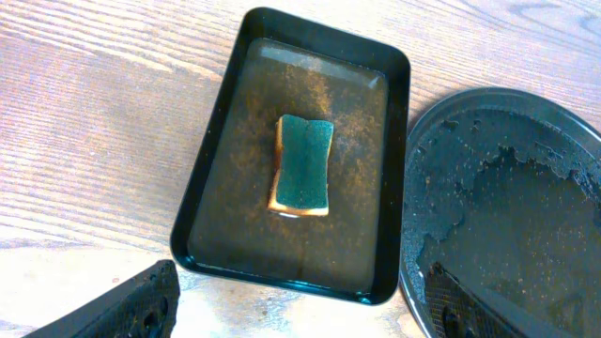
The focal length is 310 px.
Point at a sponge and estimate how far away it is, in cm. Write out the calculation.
Pixel: (303, 136)
Opposite edges: (297, 215), (308, 121)
Apparent size = √((308 − 297)² + (215 − 121)²) = 95 px
True size ≈ 9.1 cm
Depth = focal length × true size / apparent size = 310 × 9.1 / 95 = 29.7 cm
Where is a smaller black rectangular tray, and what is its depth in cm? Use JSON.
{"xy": [310, 71], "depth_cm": 34.9}
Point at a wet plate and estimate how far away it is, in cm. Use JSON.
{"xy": [501, 214], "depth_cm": 33.8}
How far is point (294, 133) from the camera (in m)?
0.287
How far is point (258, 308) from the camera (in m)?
0.259
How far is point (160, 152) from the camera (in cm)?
28.7
